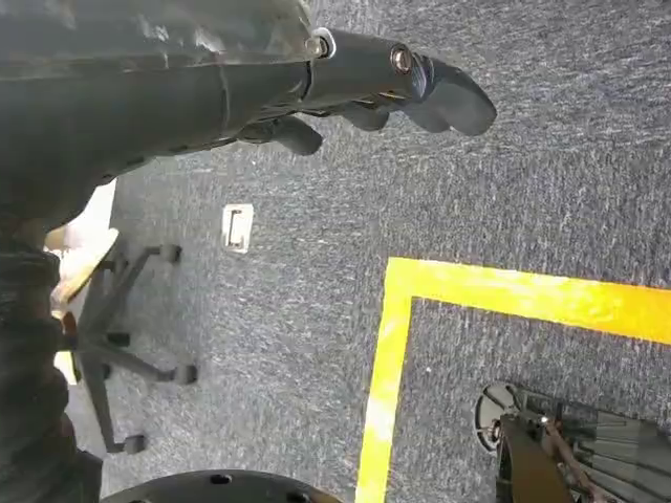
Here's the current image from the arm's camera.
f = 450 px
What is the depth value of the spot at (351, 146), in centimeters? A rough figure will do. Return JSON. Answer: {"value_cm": 75}
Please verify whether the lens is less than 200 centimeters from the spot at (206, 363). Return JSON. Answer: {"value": true}
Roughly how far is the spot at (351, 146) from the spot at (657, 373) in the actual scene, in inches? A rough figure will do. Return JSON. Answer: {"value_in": 21}
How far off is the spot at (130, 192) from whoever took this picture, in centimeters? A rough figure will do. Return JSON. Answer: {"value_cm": 141}
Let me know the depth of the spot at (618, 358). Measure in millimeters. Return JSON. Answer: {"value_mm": 446}
